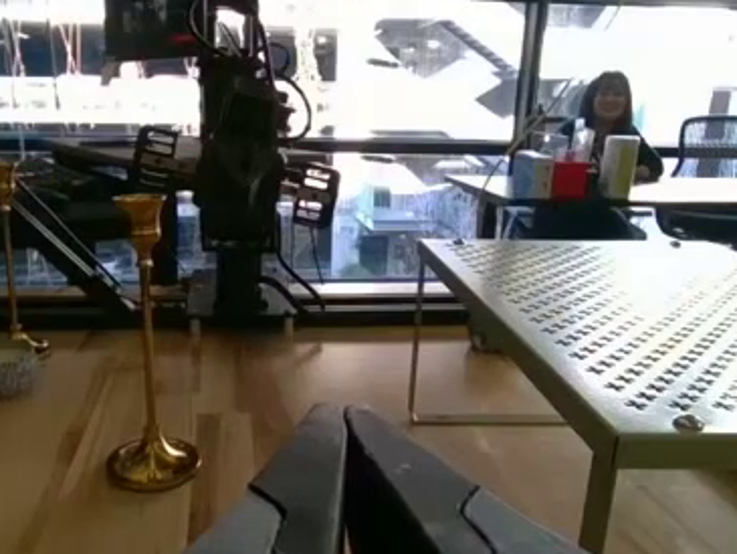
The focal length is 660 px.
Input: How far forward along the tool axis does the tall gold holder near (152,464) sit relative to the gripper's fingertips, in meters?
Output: 0.297m
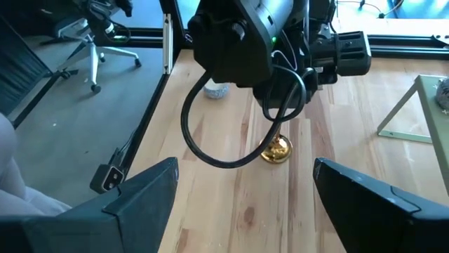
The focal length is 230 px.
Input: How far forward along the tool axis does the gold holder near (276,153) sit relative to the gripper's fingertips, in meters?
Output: 0.307m
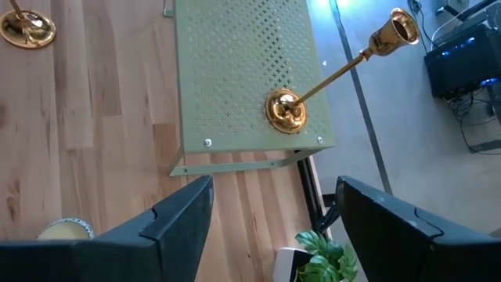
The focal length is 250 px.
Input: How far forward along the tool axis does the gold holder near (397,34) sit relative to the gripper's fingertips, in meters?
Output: 0.119m
